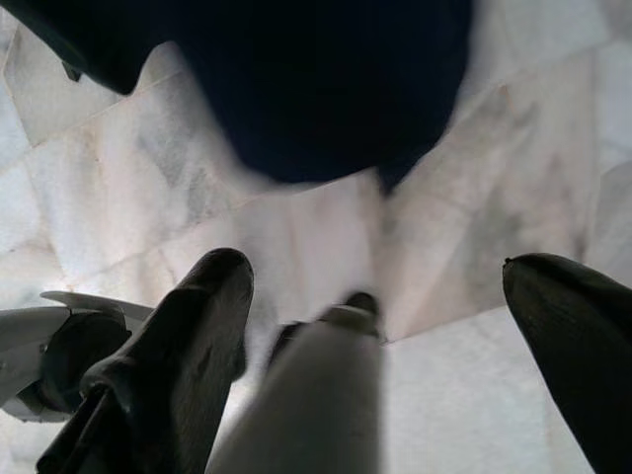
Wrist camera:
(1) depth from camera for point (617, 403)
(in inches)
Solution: 2.6 inches
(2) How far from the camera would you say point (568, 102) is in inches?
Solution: 23.9 inches
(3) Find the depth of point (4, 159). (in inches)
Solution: 31.0 inches
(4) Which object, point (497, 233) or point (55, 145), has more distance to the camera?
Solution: point (55, 145)
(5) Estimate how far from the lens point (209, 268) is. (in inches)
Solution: 3.5 inches
